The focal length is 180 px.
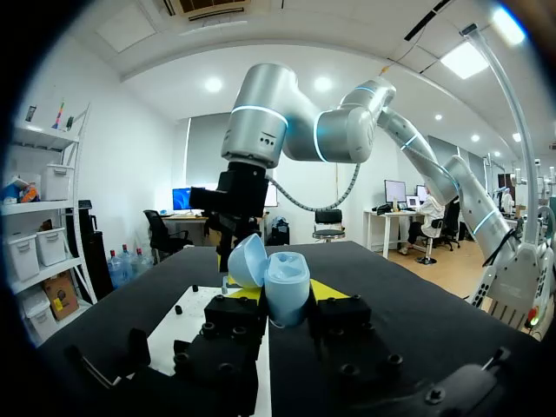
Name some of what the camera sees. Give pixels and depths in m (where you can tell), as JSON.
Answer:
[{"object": "board", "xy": [188, 334], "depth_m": 0.171}, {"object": "case", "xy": [287, 281]}]

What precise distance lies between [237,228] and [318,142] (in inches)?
7.24

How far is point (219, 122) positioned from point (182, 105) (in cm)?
75.6

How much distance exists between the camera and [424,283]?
27.7 cm

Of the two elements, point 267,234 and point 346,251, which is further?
point 267,234

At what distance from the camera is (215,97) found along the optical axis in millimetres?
2177

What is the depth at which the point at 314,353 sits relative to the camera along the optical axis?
0.162 m

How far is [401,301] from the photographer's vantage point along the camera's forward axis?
239 millimetres

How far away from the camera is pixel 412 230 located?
7.676 feet

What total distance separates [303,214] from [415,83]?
2.574 metres

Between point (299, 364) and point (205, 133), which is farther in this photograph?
point (205, 133)

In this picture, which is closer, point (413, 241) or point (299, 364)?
point (299, 364)

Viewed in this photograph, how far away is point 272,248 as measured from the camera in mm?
664

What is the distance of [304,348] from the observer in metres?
0.171

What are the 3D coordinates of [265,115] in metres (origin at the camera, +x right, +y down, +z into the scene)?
(-0.031, -0.138, 0.237)

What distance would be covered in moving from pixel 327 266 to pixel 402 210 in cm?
235.3

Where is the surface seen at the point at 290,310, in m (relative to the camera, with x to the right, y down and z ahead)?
(0.002, 0.055, 0.091)

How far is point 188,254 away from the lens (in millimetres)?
552
